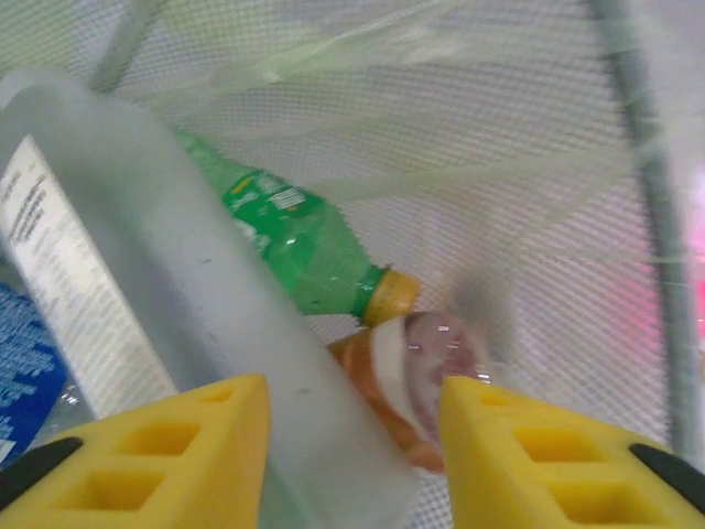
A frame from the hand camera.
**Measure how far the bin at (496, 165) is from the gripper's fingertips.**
Approximately 4.0 in.

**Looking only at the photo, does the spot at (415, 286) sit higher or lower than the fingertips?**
Higher.

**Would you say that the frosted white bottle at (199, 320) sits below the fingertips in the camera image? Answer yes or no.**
No.

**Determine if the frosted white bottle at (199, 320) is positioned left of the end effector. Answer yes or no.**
Yes.

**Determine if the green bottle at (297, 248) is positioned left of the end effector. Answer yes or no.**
Yes.

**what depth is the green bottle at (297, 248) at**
Approximately 7.2 in.

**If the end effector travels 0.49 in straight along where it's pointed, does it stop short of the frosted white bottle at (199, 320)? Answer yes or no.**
Yes.

